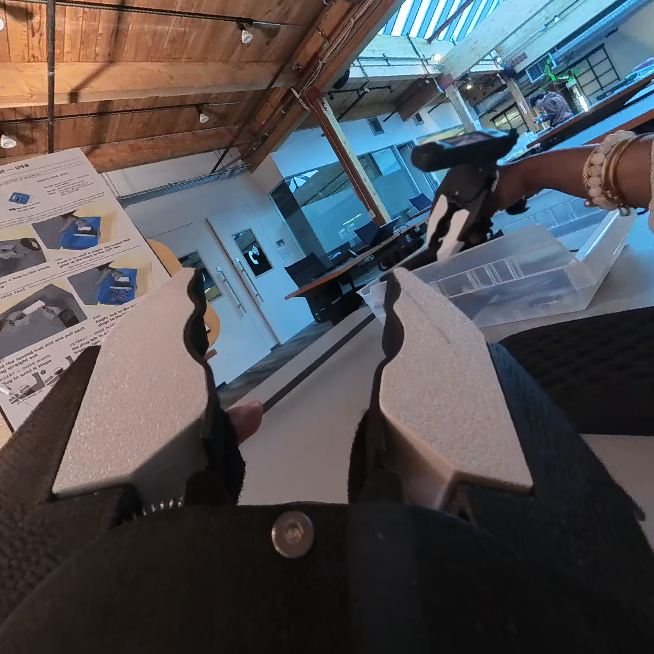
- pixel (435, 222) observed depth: 52 centimeters
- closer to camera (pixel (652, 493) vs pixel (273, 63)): pixel (652, 493)
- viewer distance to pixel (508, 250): 38 centimeters
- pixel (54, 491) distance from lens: 6 centimeters
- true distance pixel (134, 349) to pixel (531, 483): 9 centimeters
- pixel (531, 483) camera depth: 7 centimeters
